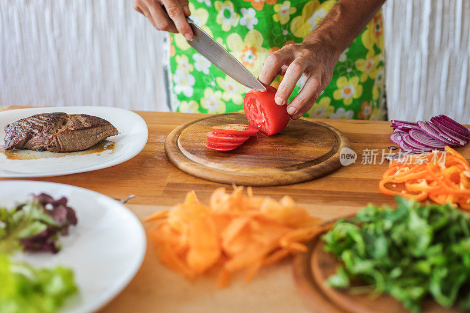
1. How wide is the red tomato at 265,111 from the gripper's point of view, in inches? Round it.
3 inches
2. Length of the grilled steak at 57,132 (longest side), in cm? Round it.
16 centimeters
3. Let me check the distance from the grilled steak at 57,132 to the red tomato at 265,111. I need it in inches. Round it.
12 inches
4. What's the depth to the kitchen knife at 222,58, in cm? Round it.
98 centimeters
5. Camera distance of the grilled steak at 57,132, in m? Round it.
0.90 meters
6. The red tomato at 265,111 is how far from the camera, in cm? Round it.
94 centimeters
